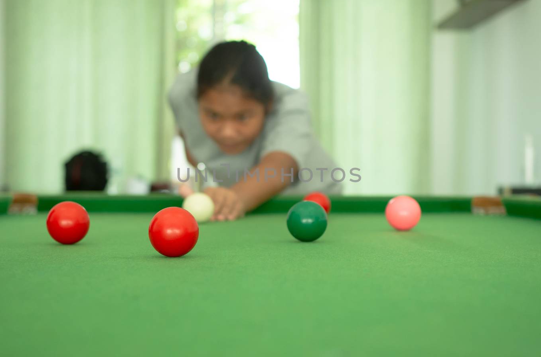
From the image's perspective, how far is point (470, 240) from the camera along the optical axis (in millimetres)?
1478

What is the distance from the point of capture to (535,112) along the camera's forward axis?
4.62 meters

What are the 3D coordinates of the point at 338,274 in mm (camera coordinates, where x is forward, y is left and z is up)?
(948, -122, -171)

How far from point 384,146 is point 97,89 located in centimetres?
333

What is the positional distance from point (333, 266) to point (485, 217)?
1349 mm

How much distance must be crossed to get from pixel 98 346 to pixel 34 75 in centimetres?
611

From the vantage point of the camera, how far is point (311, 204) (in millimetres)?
1448

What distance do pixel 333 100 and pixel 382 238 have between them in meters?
4.70

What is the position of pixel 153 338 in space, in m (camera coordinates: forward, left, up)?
(0.57, 0.12, -0.17)

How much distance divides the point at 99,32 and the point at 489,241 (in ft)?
18.0

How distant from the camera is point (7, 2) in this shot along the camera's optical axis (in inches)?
232

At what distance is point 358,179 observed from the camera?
6.10m

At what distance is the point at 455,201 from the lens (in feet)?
8.02

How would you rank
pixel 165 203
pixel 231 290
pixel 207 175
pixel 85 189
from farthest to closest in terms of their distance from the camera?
pixel 207 175, pixel 85 189, pixel 165 203, pixel 231 290

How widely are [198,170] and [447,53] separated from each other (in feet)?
13.2

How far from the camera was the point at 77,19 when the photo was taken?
598 cm

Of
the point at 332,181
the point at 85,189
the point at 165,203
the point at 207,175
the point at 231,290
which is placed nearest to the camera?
the point at 231,290

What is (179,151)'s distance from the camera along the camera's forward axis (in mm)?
6140

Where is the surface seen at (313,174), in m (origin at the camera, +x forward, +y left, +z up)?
(3.03, -0.24, 0.02)

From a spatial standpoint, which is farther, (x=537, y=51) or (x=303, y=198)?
(x=537, y=51)

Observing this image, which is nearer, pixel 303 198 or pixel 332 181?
pixel 303 198

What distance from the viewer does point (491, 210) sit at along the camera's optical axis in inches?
90.3

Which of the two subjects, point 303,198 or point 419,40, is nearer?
point 303,198
